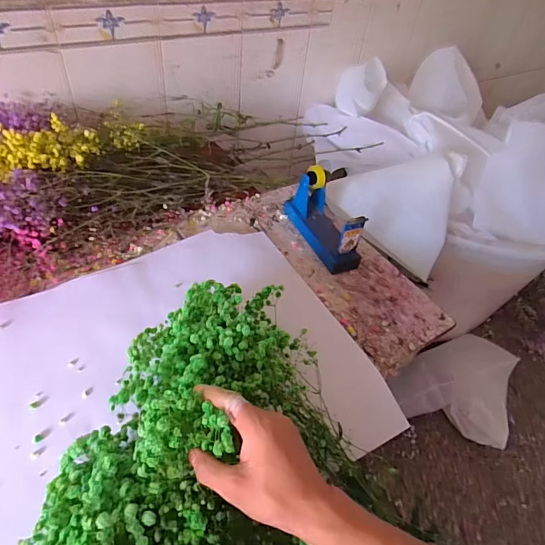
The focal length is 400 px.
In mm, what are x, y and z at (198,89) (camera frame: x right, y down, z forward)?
(-181, -450, 993)

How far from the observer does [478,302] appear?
3.870ft

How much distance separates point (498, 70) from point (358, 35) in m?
0.86

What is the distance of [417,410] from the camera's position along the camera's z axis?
1.19 metres

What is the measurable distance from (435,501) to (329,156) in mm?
974

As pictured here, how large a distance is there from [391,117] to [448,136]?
0.21 metres

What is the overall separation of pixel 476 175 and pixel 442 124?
0.16 m

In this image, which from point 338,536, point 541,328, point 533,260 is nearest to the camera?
point 338,536

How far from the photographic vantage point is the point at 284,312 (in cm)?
66.7

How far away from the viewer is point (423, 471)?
116.0 centimetres

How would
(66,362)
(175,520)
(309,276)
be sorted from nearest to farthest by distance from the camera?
(175,520)
(66,362)
(309,276)

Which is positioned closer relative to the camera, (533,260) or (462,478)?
(533,260)

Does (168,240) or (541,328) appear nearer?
(168,240)

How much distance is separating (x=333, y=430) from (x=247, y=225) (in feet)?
1.53

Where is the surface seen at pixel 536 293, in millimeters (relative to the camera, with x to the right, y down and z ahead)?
(1077, 84, 1653)

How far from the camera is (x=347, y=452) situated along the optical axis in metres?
0.53

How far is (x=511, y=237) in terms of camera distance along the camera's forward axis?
103.6 centimetres

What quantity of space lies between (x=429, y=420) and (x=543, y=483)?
1.129 ft

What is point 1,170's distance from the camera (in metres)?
0.66

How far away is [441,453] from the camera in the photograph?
3.924 feet

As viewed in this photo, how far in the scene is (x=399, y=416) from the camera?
0.58 meters

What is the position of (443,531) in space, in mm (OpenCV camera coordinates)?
(442, 670, 1048)

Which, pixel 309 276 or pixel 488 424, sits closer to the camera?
pixel 309 276
